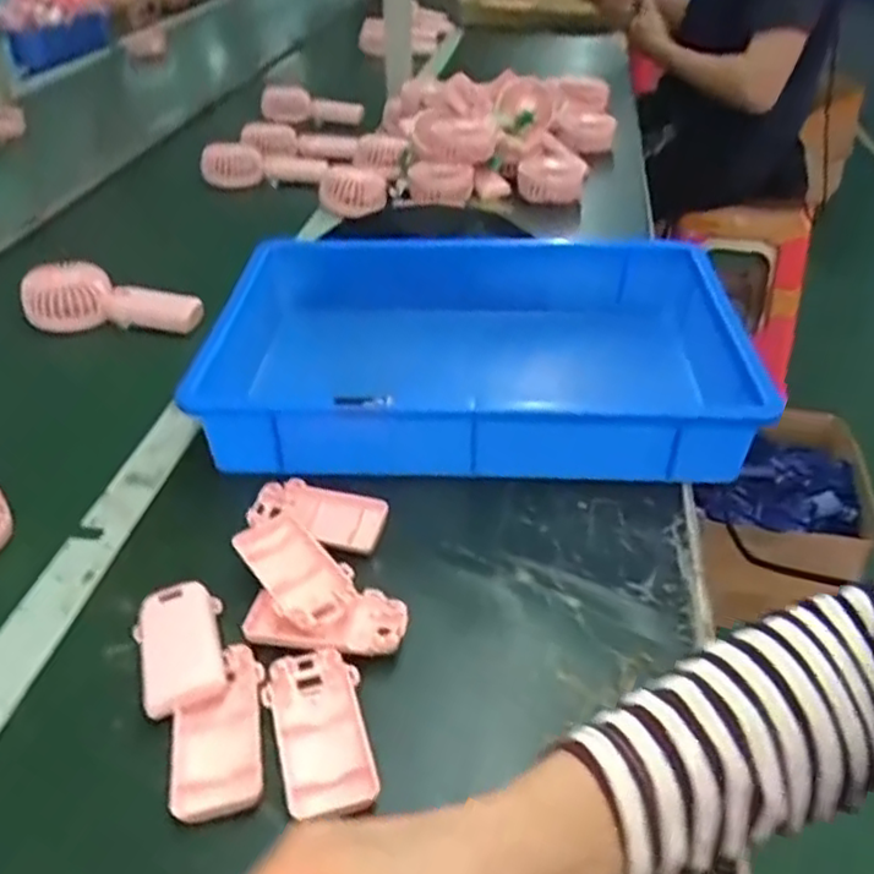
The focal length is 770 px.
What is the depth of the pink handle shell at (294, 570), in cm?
50.4
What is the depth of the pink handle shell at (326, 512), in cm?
55.8
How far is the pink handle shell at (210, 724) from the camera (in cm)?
42.2
